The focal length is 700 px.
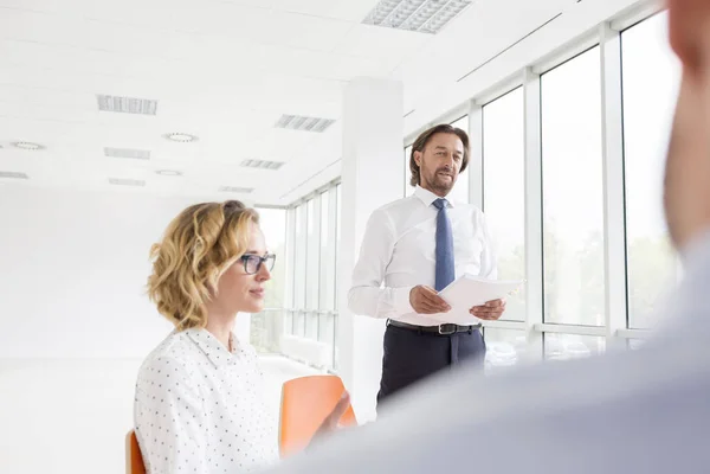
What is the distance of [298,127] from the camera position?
24.3 ft

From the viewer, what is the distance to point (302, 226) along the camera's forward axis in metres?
12.7

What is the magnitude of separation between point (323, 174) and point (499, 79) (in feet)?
15.1

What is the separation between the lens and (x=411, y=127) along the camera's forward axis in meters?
7.27

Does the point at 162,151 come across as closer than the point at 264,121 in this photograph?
No

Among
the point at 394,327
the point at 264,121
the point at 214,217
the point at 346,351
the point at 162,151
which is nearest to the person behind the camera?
the point at 214,217

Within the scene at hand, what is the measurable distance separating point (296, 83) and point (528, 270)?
2.48 m

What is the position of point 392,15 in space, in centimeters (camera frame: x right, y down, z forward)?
(25, -146, 462)

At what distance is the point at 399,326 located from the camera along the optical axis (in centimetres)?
260

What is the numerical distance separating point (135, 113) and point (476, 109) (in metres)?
3.39

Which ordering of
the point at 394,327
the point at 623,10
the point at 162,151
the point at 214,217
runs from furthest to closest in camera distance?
the point at 162,151
the point at 623,10
the point at 394,327
the point at 214,217

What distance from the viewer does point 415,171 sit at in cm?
292

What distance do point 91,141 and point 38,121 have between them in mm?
978

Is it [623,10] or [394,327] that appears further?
[623,10]

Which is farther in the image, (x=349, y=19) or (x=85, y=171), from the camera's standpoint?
(x=85, y=171)

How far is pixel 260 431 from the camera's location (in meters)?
1.62

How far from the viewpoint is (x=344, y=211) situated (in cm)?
598

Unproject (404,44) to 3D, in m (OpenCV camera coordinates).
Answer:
(0.36, -1.39, 5.07)

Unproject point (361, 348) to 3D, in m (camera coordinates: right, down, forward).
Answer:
(0.05, 0.91, 5.68)

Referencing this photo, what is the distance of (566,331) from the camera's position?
4887mm

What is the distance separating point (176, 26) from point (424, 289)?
3.25m

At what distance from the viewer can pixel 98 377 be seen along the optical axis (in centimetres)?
952

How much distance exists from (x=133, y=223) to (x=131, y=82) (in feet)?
23.1
